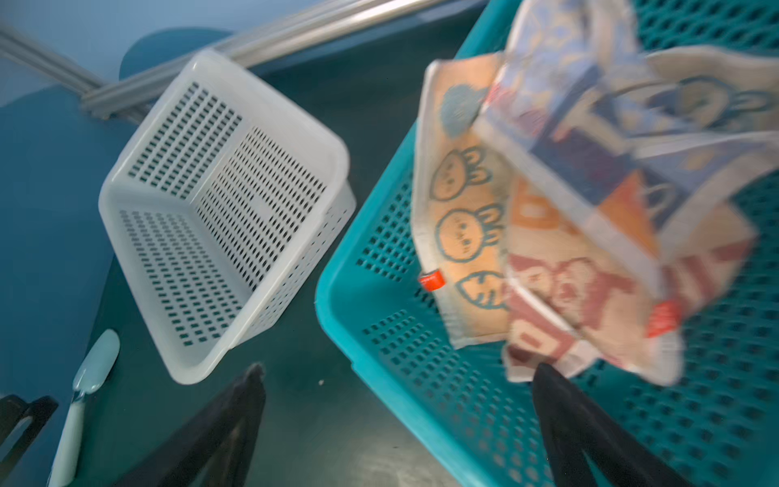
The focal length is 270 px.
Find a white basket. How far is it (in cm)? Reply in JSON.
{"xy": [228, 198], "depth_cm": 44.6}
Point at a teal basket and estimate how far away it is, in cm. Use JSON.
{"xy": [707, 423], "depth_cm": 16.2}
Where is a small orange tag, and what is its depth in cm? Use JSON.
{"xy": [666, 313], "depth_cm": 16.0}
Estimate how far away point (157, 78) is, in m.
0.487
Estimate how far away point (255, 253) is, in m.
0.395
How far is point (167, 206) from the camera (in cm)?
45.6
